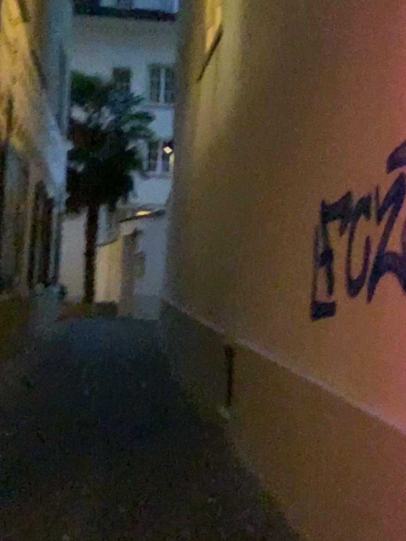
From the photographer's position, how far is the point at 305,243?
4183 millimetres

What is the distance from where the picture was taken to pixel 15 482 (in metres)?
4.76

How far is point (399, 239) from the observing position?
2887 millimetres

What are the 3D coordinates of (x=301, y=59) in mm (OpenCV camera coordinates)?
(533, -1138, 4459)

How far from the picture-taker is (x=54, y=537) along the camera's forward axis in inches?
157

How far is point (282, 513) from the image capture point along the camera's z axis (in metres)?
4.24

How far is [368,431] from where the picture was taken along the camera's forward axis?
3.00 meters

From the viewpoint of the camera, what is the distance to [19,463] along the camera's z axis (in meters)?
5.05

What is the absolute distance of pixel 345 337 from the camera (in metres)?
3.47

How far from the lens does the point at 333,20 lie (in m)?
3.88
